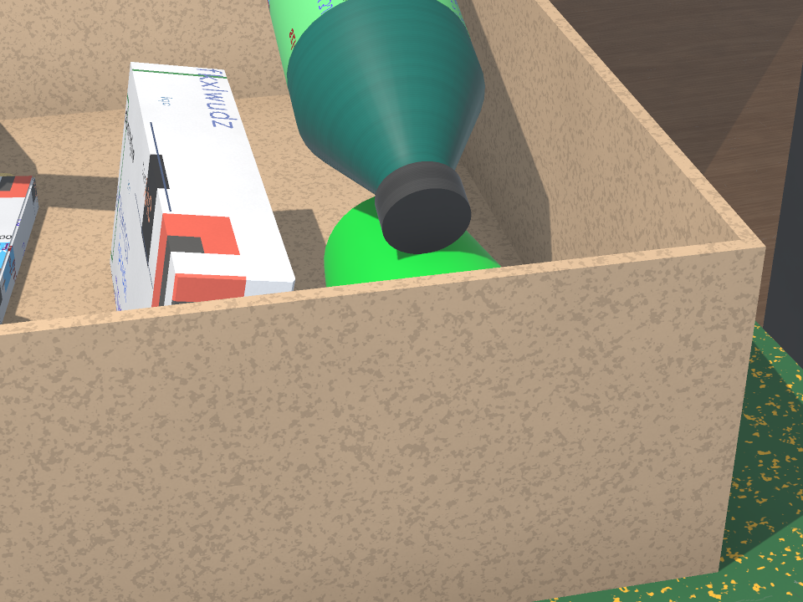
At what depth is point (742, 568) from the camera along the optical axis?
496 millimetres

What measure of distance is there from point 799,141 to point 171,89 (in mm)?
580

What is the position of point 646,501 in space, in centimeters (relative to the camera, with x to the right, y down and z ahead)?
(7.5, 6.1, 47.2)

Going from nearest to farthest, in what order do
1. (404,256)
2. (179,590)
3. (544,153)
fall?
(179,590) → (404,256) → (544,153)

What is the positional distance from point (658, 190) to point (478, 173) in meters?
0.226

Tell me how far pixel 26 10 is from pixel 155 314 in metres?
0.399

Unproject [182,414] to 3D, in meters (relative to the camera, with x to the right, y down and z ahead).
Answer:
(-0.059, 0.031, 0.416)

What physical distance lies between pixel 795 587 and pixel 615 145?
6.22 inches

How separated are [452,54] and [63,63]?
30.9 centimetres

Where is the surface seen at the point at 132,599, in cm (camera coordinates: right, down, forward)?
(-7.8, 8.6, 44.5)

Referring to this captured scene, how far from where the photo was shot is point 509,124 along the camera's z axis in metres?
0.652

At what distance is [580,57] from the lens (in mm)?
553

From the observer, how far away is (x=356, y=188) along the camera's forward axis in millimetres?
716

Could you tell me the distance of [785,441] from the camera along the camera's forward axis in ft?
1.819

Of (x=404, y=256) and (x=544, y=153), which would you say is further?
(x=544, y=153)

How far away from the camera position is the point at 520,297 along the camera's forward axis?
0.422m

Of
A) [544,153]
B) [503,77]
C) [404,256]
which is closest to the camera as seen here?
[404,256]

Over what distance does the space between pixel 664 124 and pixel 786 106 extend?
224 mm

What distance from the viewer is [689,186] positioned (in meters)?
0.468

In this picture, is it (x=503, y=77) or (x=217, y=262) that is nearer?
(x=217, y=262)

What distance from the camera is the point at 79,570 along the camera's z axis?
436 mm

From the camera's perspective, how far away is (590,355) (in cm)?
43.8

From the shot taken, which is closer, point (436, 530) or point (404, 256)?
point (436, 530)
